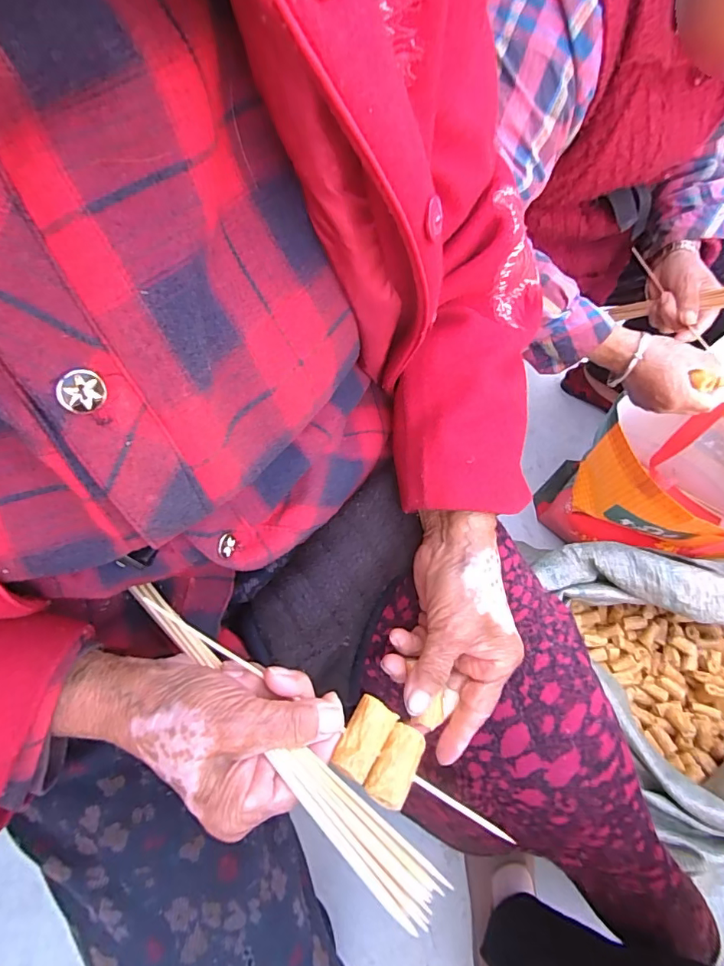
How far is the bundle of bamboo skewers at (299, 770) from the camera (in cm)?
25.1
